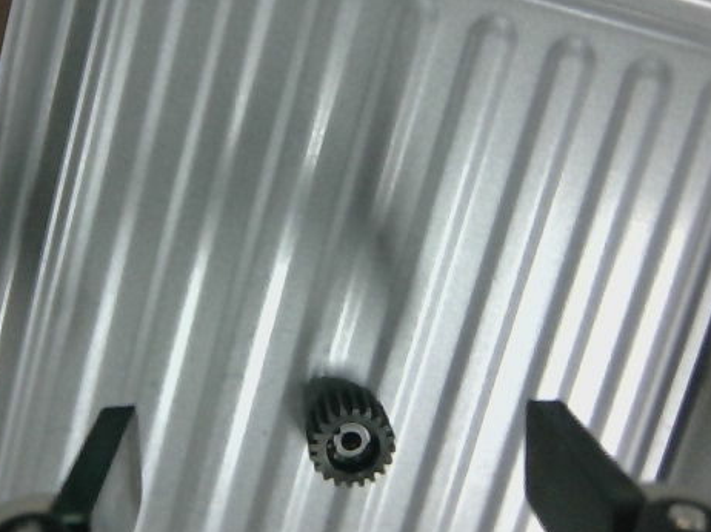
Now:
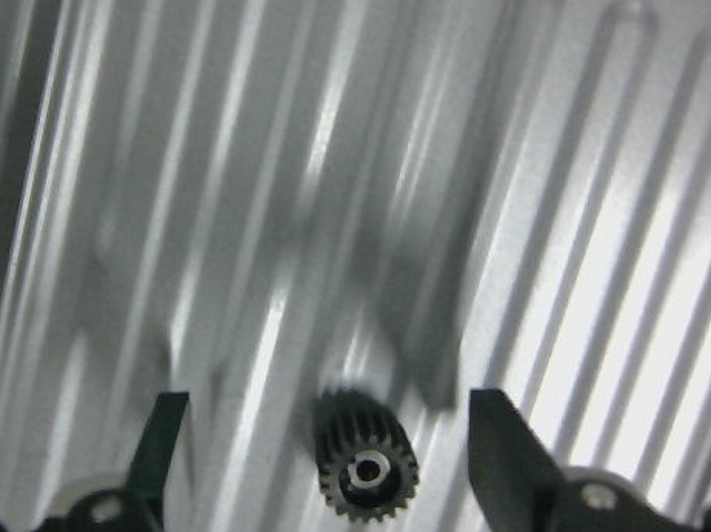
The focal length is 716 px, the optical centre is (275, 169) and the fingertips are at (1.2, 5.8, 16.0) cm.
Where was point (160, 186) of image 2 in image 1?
[174, 192]
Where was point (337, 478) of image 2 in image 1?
[324, 447]
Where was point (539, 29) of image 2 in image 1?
[496, 62]
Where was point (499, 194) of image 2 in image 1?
[463, 201]
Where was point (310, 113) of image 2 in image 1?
[302, 130]
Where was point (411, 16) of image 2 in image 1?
[388, 49]
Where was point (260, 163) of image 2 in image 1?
[260, 173]
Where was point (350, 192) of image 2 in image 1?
[336, 199]
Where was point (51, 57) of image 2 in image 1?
[81, 82]
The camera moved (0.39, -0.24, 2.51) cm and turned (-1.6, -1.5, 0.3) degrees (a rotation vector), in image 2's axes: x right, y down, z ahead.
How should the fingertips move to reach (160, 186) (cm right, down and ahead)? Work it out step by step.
Same point in image 1: (174, 192)
Lens distortion: small
Corrected for the turn = (174, 192) rotated by (1.6, 1.5, -0.3) degrees = (193, 172)
Shift in x = 193 - 160 = 33 px
Pixels from centre = 193 - 275 = -82 px
Depth = (focal length × move right - pixels from centre × move ahead) / shift = (716 × 0.39 - (-82) × 2.51) / 33 = (279.24 - (-205.82)) / 33 = 485.06 / 33 = 14.7 cm
Right of the camera = (x - centre x) × depth / focal length = (160 - 275) × 14.7 / 716 = -2.4 cm
Down from the camera = (y - centre y) × depth / focal length = (186 - 169) × 14.7 / 716 = 0.3 cm
Offset = (right, down, depth) - fingertips = (-2.4, 0.3, 14.7) - (1.2, 5.8, 16.0) = (-3.6, -5.5, -1.3) cm
Would the fingertips close on that exact spot? no
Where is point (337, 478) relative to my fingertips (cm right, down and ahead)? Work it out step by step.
Same point in image 1: (324, 447)
Lens distortion: small
Corrected for the turn = (324, 447) rotated by (1.6, 1.5, -0.3) degrees = (344, 424)
Shift in y = 424 - 478 = -54 px
Pixels from centre = 424 - 169 = 255 px
Depth = (focal length × move down - pixels from centre × move ahead) / shift = (716 × (-0.24) - 255 × 2.51) / (-54) = (-171.84 - 640.05) / (-54) = -811.89 / (-54) = 15.0 cm
Right of the camera = (x - centre x) × depth / focal length = (337 - 275) × 15.0 / 716 = 1.3 cm
Down from the camera = (y - centre y) × depth / focal length = (478 - 169) × 15.0 / 716 = 6.5 cm
Offset = (right, down, depth) - fingertips = (1.3, 6.5, 15.0) - (1.2, 5.8, 16.0) = (0.1, 0.7, -1.0) cm
Would the fingertips close on that exact spot? yes
